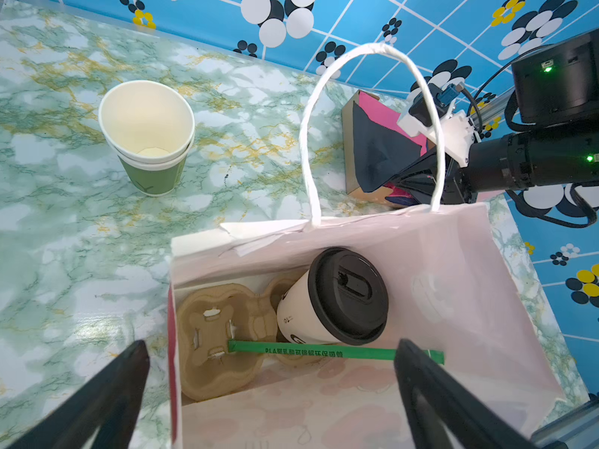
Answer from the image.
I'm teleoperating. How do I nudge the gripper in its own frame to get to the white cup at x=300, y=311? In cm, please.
right by 3.5 centimetres / down by 11.5 centimetres / forward by 12.6 centimetres

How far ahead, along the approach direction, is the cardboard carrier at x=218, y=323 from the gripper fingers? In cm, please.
~16.5 centimetres

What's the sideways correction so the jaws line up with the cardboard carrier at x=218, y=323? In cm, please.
left by 6.1 centimetres

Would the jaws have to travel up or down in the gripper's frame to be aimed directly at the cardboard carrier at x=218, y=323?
down

